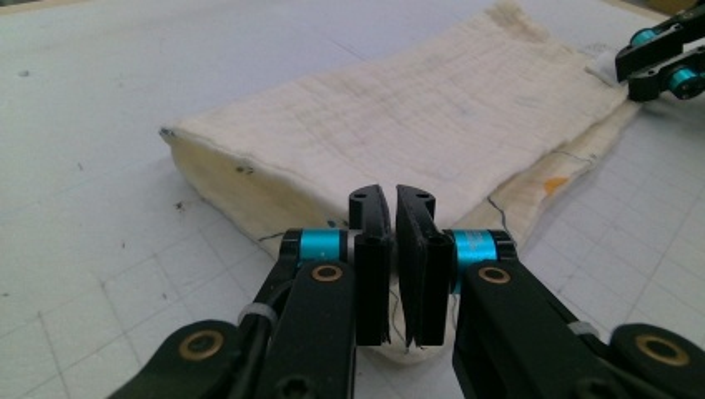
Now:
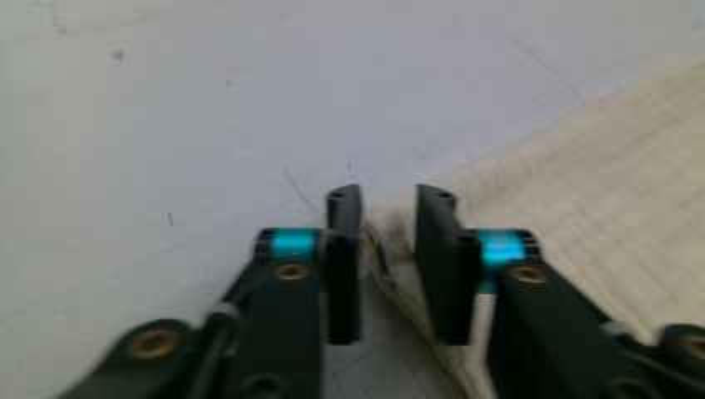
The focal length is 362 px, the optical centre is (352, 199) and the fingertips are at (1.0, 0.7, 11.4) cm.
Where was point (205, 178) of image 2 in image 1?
[106, 142]
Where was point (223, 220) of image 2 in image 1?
[122, 163]
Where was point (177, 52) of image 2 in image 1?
[76, 69]
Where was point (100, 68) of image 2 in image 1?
[10, 83]
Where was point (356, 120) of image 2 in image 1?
[220, 99]
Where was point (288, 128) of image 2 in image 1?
[168, 108]
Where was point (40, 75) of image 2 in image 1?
out of view
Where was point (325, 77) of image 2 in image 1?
[196, 75]
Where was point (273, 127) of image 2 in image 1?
[157, 108]
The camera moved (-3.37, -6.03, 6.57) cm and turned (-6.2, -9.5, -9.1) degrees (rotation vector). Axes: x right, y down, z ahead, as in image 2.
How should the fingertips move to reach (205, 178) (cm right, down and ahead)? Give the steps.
Match in image 1: (106, 142)
Lens distortion: small
Without the rotation = (106, 142) rotated by (6.2, 9.5, 9.1) degrees = (194, 76)
Parallax in y = 76 − 178 = -102 px
Pixels from centre = 76 − 199 = -123 px
Depth = (focal length × move down − pixels from centre × move ahead) / parallax = (362 × (-6.03) − (-123) × 6.57) / (-102) = (-2182.86 − (-808.11)) / (-102) = -1374.75 / (-102) = 13.5 cm
Right of the camera = (x − centre x) × depth / focal length = (205 − 352) × 13.5 / 362 = -5.5 cm
Down from the camera = (y − centre y) × depth / focal length = (178 − 199) × 13.5 / 362 = -0.8 cm
From the fingertips = (right, down, depth) − fingertips = (-5.5, -0.8, 13.5) − (1.0, 0.7, 11.4) = (-6.5, -1.5, 2.1) cm
Would the fingertips close on that exact spot? no
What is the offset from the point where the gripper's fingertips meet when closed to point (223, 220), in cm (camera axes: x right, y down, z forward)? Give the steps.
Match in image 1: (122, 163)
Lens distortion: small
Without the rotation = (122, 163) rotated by (6.2, 9.5, 9.1) degrees = (206, 98)
Parallax in y = 98 − 220 = -122 px
Pixels from centre = 98 − 199 = -101 px
Depth = (focal length × move down − pixels from centre × move ahead) / parallax = (362 × (-6.03) − (-101) × 6.57) / (-122) = (-2182.86 − (-663.57)) / (-122) = -1519.29 / (-122) = 12.5 cm
Right of the camera = (x − centre x) × depth / focal length = (223 − 352) × 12.5 / 362 = -4.5 cm
Down from the camera = (y − centre y) × depth / focal length = (220 − 199) × 12.5 / 362 = 0.7 cm
From the fingertips = (right, down, depth) − fingertips = (-4.5, 0.7, 12.5) − (1.0, 0.7, 11.4) = (-5.5, 0.0, 1.1) cm
Would the fingertips close on that exact spot? no
